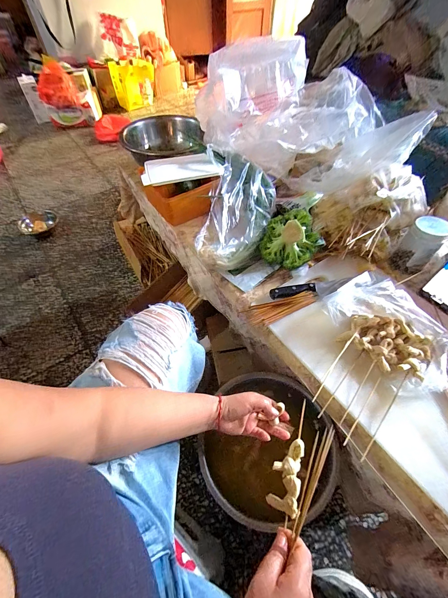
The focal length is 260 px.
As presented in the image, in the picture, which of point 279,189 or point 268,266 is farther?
point 279,189

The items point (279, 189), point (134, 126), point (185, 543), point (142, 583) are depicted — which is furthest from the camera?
point (134, 126)

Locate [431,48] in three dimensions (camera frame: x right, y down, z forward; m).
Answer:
(1.127, -1.359, 1.428)

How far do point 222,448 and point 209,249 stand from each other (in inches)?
16.82

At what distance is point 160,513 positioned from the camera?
1.307 ft

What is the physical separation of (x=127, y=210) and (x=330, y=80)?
82.7 centimetres

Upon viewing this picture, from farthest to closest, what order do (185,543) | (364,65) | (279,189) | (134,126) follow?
1. (364,65)
2. (134,126)
3. (279,189)
4. (185,543)

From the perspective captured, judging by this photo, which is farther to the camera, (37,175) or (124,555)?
(37,175)

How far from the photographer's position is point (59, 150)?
1.798m

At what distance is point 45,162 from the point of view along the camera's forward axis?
69.85 inches

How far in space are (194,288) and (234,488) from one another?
0.576 m

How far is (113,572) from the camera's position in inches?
9.51

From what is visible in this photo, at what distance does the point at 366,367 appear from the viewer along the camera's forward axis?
477 millimetres

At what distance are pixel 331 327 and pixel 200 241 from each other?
0.349m

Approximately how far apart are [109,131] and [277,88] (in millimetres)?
1943

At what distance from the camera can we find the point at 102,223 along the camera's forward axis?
1.373m

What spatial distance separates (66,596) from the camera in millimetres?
212

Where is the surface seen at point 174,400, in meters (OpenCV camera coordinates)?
(-0.078, 0.157, 0.410)

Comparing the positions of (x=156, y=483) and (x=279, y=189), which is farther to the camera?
(x=279, y=189)

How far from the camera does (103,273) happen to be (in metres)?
1.174

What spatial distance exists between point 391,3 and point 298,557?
260.6 cm

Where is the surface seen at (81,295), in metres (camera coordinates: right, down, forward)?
(-0.601, -0.016, 1.108)

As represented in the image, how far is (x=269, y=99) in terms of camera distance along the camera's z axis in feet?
2.268
